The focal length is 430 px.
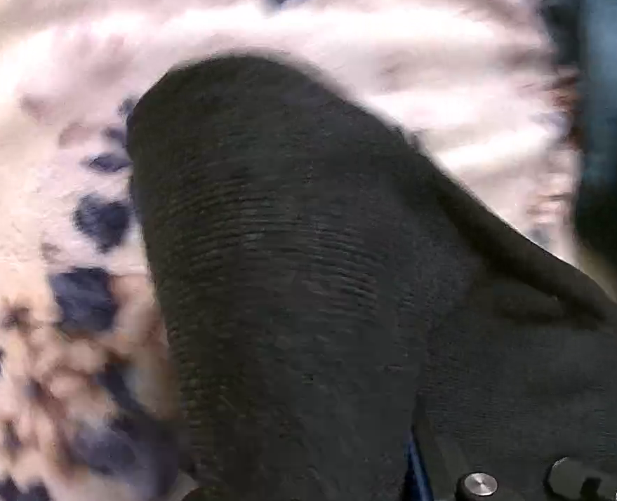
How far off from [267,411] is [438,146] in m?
0.20

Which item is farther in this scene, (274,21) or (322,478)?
(274,21)

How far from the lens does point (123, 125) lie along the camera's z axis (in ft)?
0.46

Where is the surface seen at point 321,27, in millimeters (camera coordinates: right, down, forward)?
(4, -120, 209)

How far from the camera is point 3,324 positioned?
10.5cm

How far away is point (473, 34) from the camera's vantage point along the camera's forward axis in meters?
0.29

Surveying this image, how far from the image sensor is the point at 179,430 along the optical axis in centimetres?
12.5

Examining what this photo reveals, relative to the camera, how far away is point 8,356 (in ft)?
0.34

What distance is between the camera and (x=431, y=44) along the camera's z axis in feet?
0.85

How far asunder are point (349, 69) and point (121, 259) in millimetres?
150

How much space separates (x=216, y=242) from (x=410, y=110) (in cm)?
17.8

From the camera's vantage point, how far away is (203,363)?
8.3cm

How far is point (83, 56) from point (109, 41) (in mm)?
13

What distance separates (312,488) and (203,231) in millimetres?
57

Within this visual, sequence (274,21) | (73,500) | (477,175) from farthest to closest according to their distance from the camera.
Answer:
(477,175) > (274,21) > (73,500)

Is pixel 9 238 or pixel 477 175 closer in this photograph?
pixel 9 238

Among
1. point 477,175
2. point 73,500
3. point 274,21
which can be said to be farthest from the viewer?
point 477,175

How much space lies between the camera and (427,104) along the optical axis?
240 mm

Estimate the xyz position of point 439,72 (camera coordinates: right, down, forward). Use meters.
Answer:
(0.083, -0.119, 0.257)

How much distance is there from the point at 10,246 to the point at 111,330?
0.04 metres

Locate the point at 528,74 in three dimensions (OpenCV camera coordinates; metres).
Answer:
(0.188, -0.161, 0.322)

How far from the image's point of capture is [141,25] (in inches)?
5.92

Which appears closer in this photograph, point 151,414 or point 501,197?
point 151,414
